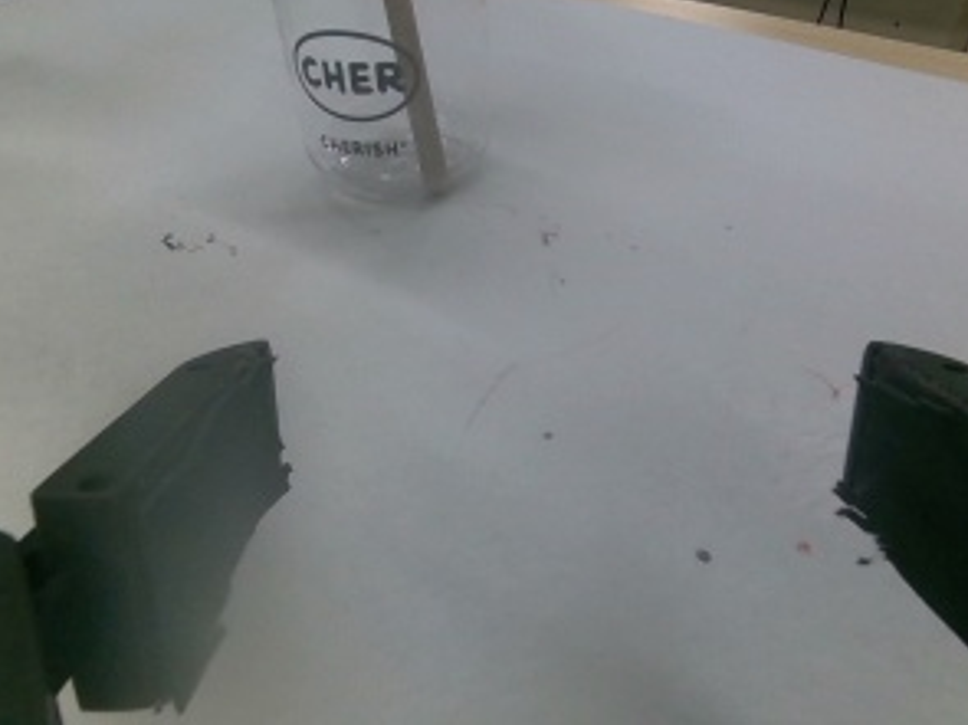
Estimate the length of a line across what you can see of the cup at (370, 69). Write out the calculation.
True size: about 6.4 cm
Edge pixels: (289, 71), (483, 67)
Size in pixels = sqrt((483 - 289)^2 + (71 - 67)^2) = 194 px
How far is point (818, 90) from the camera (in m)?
0.327
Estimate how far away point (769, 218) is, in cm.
24.8
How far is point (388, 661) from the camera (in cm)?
13.7
